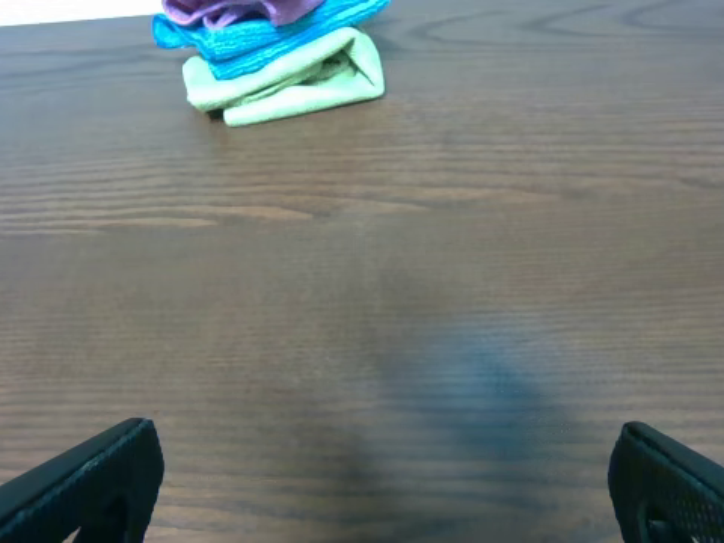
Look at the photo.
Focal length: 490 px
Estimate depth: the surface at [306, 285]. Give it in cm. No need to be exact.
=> Around 28 cm
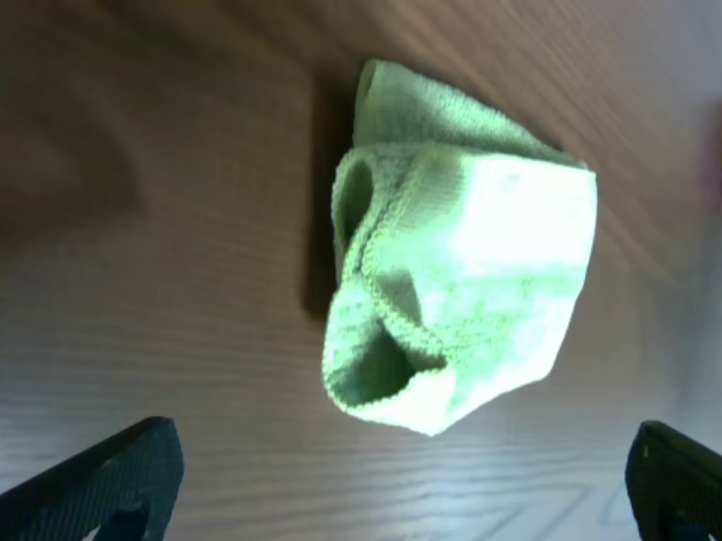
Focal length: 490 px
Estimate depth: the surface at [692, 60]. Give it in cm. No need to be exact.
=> Around 37 cm
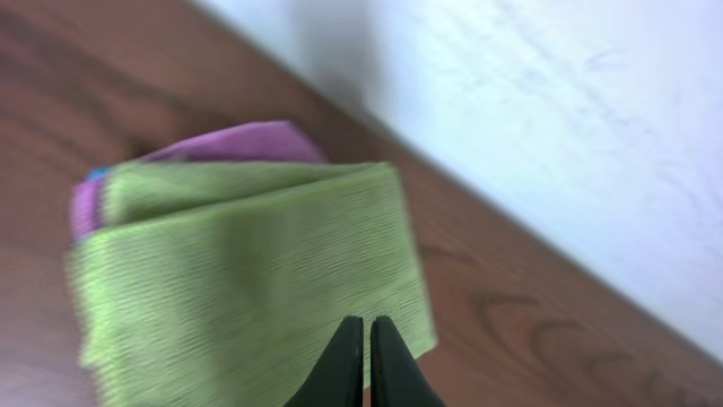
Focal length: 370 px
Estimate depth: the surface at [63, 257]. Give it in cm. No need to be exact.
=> Around 23 cm
